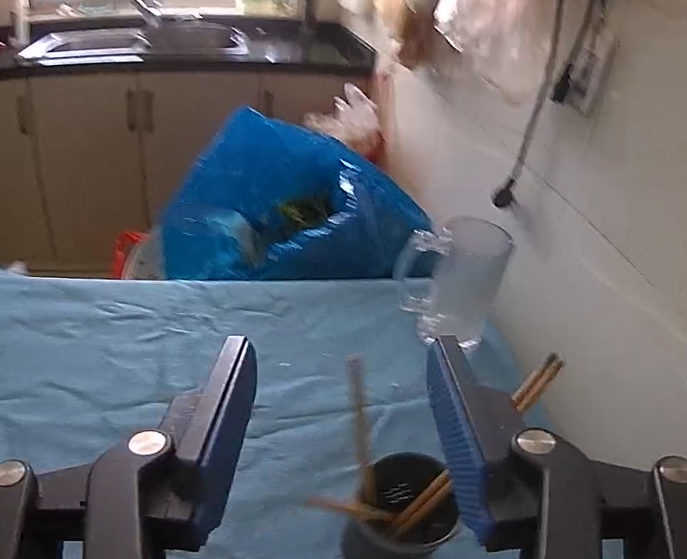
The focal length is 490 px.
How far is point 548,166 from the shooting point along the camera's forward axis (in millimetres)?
664

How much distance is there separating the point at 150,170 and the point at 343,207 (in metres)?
0.949

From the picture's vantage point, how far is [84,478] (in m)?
0.077

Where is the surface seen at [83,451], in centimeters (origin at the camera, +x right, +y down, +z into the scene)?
(-24.4, 17.0, 39.5)

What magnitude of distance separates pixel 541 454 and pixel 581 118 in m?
0.629

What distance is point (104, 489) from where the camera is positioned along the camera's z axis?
0.234ft

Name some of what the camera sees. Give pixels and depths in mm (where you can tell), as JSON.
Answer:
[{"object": "big blue plastic bag", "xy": [269, 201], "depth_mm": 877}, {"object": "clear glass mug", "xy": [463, 280]}, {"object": "blue cloth", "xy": [95, 351], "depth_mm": 493}]

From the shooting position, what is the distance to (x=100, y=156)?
4.488ft

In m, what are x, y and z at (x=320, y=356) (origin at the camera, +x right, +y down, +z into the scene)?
(-0.026, 0.089, 0.553)

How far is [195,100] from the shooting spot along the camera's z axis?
1339 millimetres

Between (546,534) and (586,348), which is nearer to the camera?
(546,534)

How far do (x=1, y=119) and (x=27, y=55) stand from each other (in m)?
0.223

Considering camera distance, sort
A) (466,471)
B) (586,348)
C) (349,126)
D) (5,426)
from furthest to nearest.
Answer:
(349,126)
(586,348)
(5,426)
(466,471)

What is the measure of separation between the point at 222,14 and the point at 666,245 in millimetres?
1745

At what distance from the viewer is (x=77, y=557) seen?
313 mm

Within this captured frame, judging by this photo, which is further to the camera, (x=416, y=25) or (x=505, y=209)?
(x=416, y=25)

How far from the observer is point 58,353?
0.477 meters

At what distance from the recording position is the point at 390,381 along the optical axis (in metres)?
0.537
